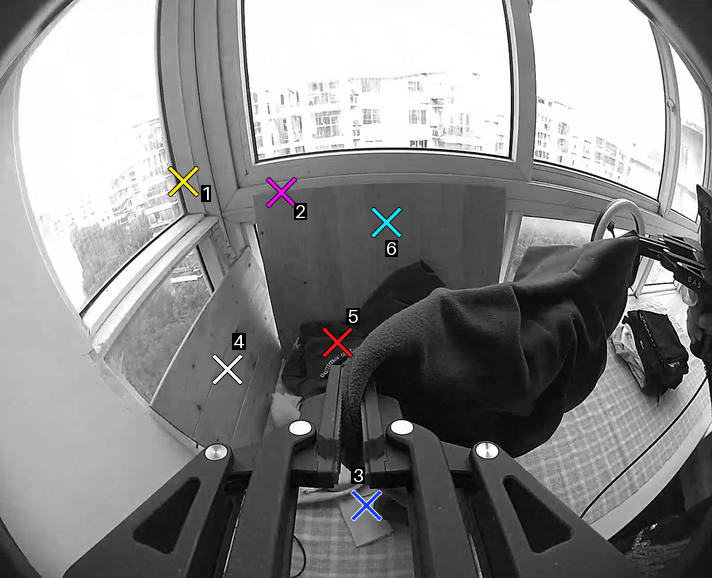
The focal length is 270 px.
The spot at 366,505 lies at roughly 14.8 in from the camera.
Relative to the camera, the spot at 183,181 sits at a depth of 18.3 in.
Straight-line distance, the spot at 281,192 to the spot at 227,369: 14.3 in.
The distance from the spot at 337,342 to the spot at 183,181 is 19.6 in.
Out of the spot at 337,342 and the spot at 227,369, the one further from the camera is the spot at 337,342.
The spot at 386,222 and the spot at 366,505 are 21.5 in apart.
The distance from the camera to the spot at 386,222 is 21.5 in.
